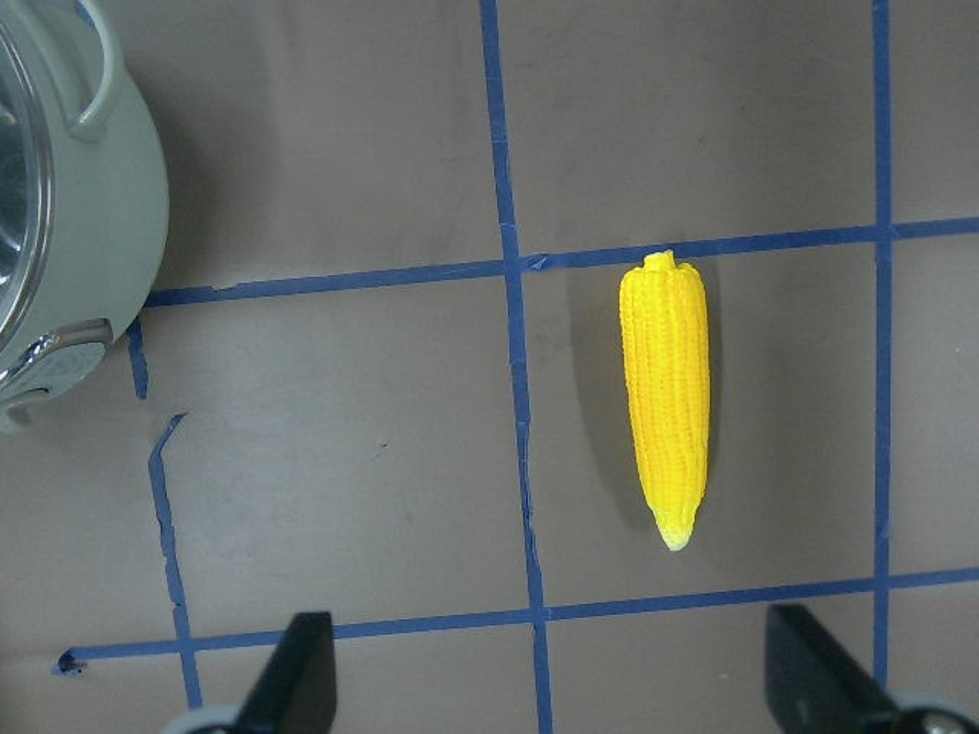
What is the maximum extent of the whole corn cob? [mm] No need to be exact. Digits only. Answer: 187
Measured side to side, is the whole corn cob larger than 60 millimetres? Reply YES or NO. Answer: NO
At what distance from the camera does the whole corn cob appear? [mm] No need to be exact. Digits only. Answer: 410
